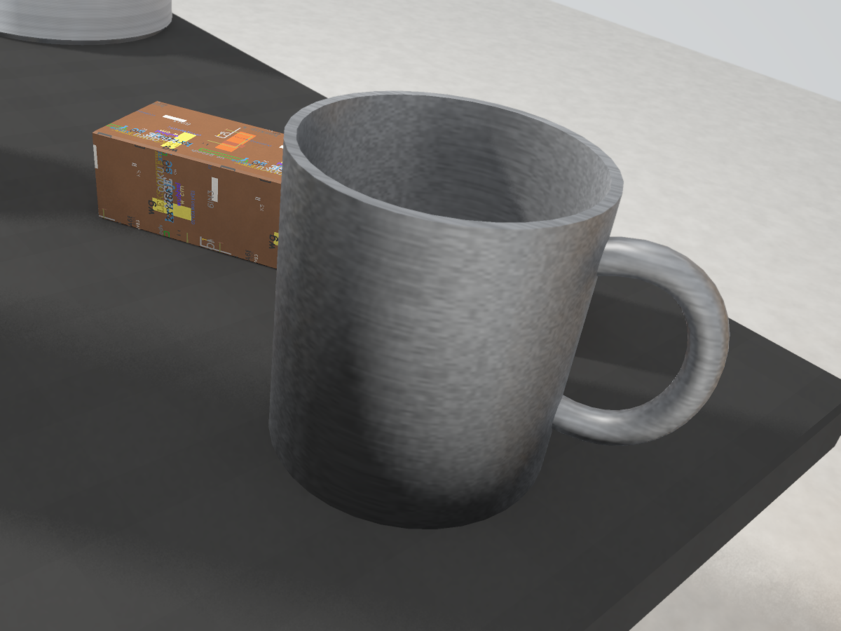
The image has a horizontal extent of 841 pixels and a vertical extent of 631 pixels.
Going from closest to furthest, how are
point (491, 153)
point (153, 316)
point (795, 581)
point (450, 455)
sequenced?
point (450, 455)
point (491, 153)
point (153, 316)
point (795, 581)

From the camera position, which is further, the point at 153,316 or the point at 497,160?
the point at 153,316

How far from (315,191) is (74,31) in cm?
39.7

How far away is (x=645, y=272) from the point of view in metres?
0.20

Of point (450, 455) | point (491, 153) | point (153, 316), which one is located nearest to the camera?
point (450, 455)

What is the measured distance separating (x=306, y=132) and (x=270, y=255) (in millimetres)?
109

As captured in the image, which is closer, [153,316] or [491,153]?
[491,153]

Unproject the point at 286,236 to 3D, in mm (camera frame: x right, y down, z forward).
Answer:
(-32, -19, 199)

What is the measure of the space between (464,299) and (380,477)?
0.06 metres

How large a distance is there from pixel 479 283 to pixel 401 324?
0.066ft

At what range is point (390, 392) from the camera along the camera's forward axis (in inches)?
7.70

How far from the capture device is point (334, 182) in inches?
7.06

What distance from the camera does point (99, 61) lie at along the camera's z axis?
19.29 inches

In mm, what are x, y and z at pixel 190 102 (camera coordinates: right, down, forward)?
(-126, -117, 454)

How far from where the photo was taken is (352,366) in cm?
19.6

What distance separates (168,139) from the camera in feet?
1.04

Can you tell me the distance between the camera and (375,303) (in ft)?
0.60

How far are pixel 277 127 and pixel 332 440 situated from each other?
0.893 feet

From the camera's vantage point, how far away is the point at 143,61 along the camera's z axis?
50.1 centimetres

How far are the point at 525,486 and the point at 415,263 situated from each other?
0.285ft

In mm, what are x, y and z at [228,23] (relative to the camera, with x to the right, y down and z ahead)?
(-882, -1344, 3814)

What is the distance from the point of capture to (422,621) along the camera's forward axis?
19.5cm
